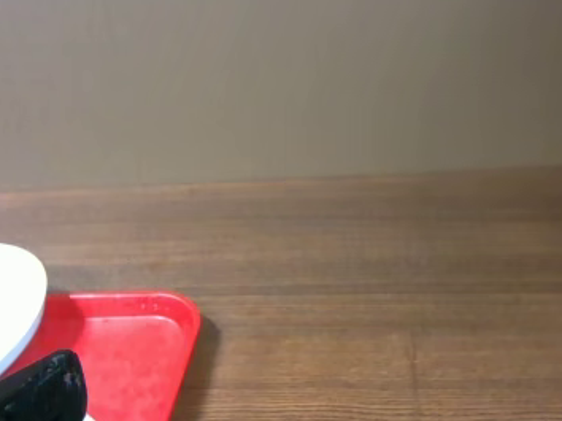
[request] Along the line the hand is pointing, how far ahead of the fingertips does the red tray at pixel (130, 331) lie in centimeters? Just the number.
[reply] 23.3
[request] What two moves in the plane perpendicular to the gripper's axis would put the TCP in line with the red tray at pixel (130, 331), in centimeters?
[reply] left 15.2 / down 18.7
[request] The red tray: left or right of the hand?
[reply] left
